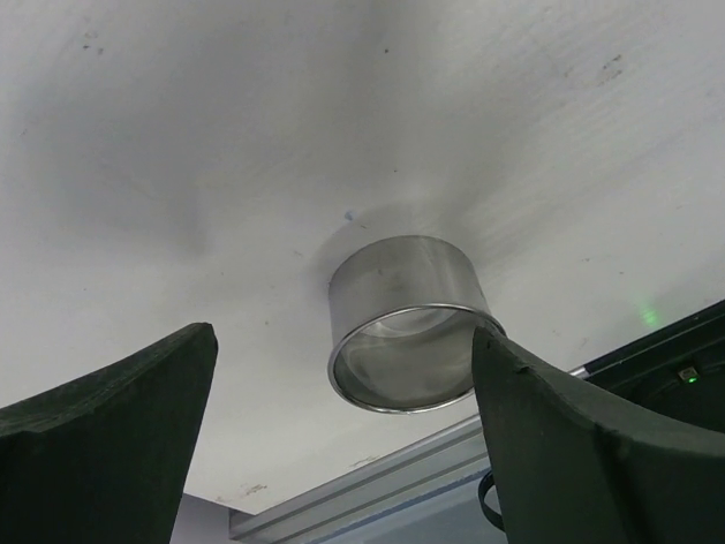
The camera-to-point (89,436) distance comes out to 0.081 m.
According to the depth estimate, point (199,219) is 0.160 m from the camera.
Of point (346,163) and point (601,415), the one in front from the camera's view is point (601,415).
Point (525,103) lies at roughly 0.144 m from the camera.
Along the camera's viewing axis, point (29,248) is 0.161 m out.
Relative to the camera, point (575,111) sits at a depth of 0.148 m.
